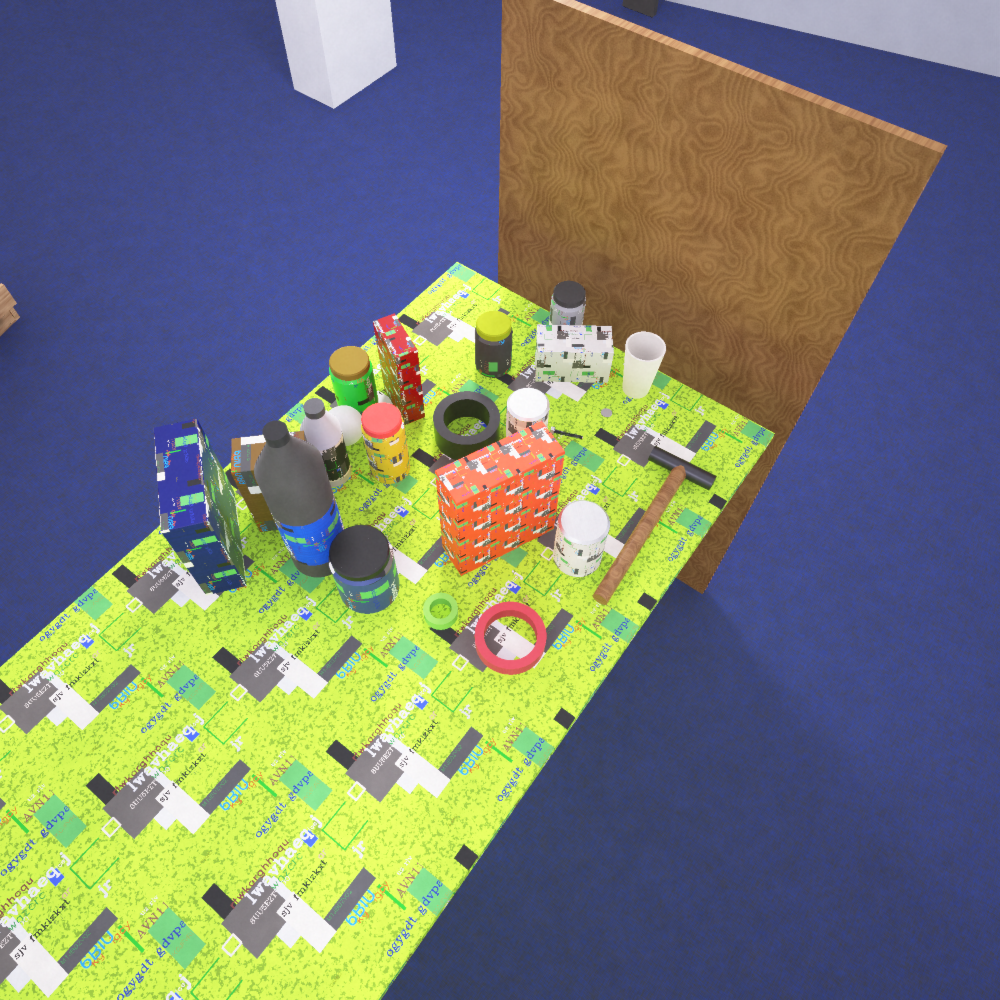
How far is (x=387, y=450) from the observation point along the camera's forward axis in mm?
1204

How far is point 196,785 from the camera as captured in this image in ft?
3.410

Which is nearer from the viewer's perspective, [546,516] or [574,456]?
[546,516]

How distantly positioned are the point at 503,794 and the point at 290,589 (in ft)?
1.414

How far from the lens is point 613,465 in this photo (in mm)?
1314

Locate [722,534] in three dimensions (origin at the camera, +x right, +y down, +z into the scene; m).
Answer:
(0.537, 0.083, 1.922)

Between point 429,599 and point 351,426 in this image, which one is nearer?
point 429,599

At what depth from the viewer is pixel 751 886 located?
5.898ft

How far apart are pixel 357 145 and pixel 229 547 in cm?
255.5

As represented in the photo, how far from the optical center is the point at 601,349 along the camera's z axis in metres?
1.343

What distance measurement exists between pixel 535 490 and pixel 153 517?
1566 millimetres

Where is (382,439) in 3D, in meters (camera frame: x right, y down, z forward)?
(-0.175, -0.090, 1.185)

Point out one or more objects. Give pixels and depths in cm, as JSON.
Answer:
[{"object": "jar", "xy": [364, 569], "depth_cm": 107.4}]

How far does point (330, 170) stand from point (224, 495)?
2328mm

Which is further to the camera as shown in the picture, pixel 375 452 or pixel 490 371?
pixel 490 371

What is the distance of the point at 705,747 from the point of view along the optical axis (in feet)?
6.427

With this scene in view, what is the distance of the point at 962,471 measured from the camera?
94.56 inches

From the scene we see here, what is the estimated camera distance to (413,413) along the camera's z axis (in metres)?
1.336
